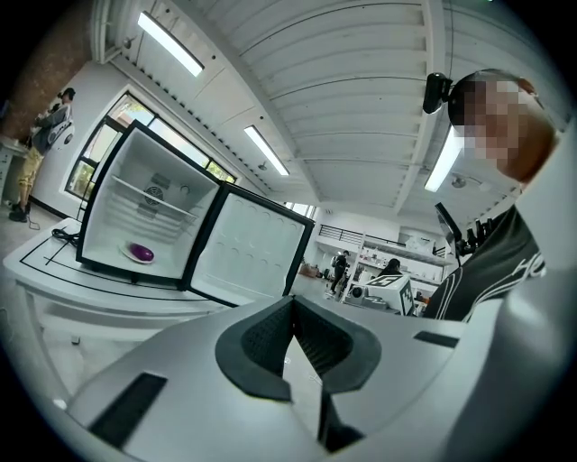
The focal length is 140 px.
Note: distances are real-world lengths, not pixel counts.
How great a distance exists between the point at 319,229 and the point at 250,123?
3.130 meters

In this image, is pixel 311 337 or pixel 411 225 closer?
pixel 311 337

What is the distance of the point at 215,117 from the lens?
201.9cm

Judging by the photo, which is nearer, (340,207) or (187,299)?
(187,299)

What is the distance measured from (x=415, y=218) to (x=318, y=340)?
3.700 meters

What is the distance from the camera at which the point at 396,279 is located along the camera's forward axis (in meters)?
0.187

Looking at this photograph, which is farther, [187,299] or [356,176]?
[356,176]

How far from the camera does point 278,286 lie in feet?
1.686

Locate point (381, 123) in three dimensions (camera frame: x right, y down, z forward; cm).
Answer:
(112.2, -130.3, 122.6)

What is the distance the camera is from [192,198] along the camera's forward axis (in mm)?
592

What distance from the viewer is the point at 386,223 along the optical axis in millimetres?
3210

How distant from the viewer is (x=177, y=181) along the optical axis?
51.4cm

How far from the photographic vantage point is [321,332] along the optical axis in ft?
0.236

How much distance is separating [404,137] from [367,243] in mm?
1890

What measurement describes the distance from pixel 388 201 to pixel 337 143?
1797 mm

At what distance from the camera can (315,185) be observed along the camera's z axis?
3239 millimetres

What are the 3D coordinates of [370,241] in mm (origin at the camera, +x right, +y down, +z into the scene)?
(1544, 232, 2408)
